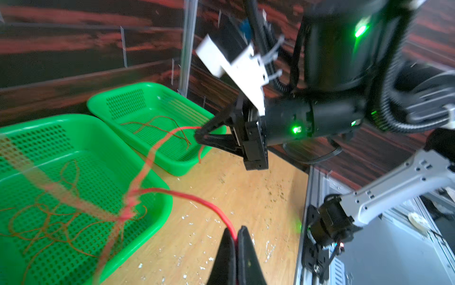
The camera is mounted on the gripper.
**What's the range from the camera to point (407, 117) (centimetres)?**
~15.1 cm

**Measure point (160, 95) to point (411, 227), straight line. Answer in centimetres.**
~111.7 cm

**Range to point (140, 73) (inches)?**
~23.1 in

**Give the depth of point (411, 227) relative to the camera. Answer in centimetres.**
~63.2 cm

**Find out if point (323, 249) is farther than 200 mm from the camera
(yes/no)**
yes

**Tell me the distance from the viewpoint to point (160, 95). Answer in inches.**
~25.2 in

